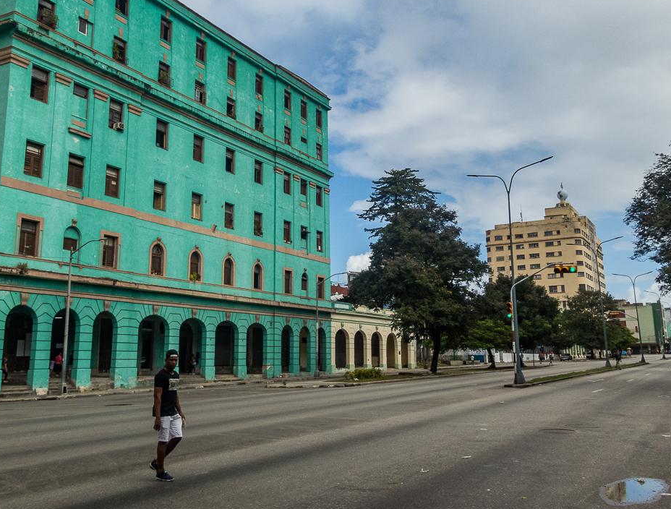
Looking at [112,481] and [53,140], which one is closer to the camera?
[112,481]

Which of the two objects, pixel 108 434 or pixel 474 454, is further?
pixel 108 434

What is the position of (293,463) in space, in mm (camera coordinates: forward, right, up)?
(9495, -667, -3269)

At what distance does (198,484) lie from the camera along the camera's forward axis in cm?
798

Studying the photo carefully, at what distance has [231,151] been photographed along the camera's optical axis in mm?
43774

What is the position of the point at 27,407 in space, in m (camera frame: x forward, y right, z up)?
(22.35, -11.55, -5.72)

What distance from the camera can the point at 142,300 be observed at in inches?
1379

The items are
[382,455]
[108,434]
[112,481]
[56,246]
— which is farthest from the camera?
[56,246]

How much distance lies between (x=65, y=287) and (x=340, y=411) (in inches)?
740

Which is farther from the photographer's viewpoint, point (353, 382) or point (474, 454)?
point (353, 382)

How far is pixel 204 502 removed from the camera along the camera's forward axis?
23.0ft

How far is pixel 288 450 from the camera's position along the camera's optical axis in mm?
10879

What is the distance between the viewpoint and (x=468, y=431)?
13352mm

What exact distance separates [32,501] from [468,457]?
257 inches

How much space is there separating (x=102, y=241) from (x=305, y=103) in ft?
85.4

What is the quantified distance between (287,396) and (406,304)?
23.3 m

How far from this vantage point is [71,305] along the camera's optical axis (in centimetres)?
3077

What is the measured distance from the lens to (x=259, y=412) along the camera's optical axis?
1819 centimetres

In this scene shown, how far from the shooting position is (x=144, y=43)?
122ft

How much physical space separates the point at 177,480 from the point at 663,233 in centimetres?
3121

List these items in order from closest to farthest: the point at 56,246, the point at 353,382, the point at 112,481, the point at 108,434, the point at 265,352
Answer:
1. the point at 112,481
2. the point at 108,434
3. the point at 56,246
4. the point at 353,382
5. the point at 265,352

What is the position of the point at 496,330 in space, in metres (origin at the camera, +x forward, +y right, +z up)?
(70.40, 18.66, -8.82)

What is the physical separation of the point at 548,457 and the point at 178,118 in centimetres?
3439
